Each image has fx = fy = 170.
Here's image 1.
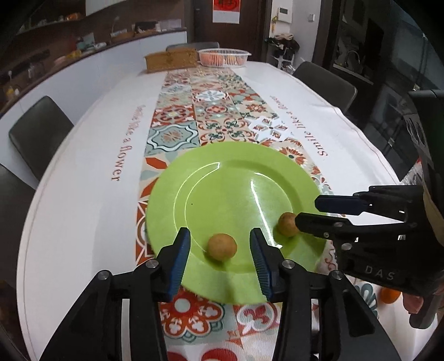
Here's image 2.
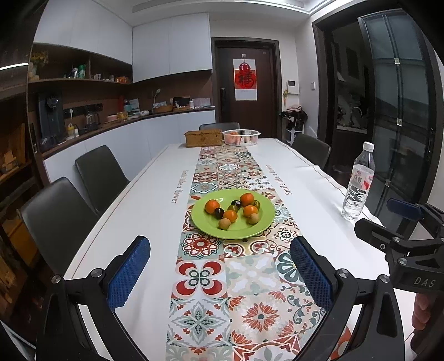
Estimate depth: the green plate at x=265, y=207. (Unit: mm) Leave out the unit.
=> 450
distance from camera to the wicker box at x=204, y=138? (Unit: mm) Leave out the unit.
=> 1120
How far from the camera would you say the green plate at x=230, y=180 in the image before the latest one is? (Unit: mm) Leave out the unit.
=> 229
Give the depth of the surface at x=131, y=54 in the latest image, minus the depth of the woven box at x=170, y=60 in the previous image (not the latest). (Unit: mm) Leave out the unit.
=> 826
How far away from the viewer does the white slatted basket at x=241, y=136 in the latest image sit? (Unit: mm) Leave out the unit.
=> 1060
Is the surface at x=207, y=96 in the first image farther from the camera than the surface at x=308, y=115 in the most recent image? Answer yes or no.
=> No.
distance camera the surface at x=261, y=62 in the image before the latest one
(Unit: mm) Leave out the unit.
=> 1678
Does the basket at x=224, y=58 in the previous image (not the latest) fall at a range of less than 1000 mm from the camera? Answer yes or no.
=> Yes.
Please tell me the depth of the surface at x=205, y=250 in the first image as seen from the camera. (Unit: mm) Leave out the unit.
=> 172
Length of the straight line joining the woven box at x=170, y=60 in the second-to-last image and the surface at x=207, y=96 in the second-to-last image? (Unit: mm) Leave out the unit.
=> 455
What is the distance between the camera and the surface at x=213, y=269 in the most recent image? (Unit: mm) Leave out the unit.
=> 305
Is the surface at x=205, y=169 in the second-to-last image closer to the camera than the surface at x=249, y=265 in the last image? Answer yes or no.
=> Yes.
